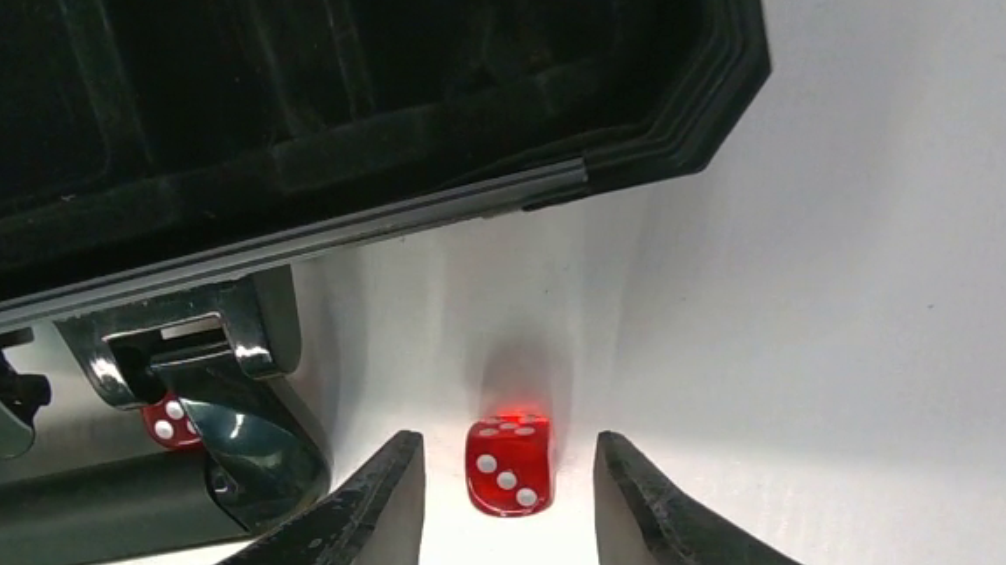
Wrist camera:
How far should the jaws open to grab the red die at (x=508, y=446)?
Answer:
0.7 inches
